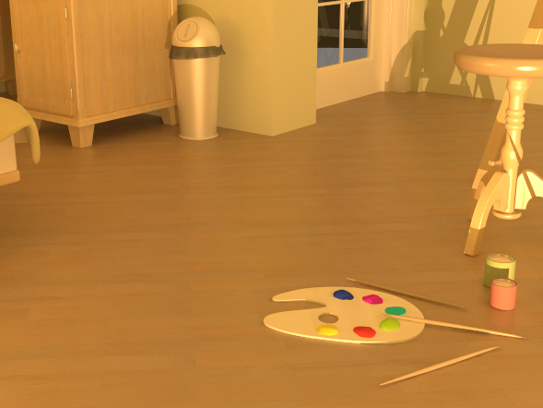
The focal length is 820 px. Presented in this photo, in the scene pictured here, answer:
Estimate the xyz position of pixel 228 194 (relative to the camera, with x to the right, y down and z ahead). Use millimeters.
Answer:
(-153, -34, 2875)

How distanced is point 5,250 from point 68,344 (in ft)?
2.13

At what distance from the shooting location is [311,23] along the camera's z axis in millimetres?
3776

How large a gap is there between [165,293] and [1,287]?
436mm

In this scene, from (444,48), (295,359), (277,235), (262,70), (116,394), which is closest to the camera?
(116,394)

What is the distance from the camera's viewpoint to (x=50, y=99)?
3553 mm

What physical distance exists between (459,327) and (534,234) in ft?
2.37

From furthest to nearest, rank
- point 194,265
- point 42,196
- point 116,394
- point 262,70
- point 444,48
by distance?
point 444,48, point 262,70, point 42,196, point 194,265, point 116,394

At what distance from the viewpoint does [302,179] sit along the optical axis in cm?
305

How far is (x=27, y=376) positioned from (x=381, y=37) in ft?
11.3

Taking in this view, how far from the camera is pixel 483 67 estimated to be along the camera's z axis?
7.20 feet

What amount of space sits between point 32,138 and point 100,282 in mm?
499

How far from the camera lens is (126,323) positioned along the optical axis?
1.91 m

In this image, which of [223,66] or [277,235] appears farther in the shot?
[223,66]

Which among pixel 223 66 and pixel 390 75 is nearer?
pixel 223 66

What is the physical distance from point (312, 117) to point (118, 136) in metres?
0.93

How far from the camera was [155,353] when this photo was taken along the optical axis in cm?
178

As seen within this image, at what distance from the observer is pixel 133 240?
95.8 inches

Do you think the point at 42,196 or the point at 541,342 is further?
the point at 42,196

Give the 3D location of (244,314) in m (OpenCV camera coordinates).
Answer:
(-0.06, 0.26, 1.97)

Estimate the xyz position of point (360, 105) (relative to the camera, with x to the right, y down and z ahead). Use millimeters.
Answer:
(466, -521, 4366)

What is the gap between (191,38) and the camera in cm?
349

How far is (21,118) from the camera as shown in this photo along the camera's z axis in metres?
2.28
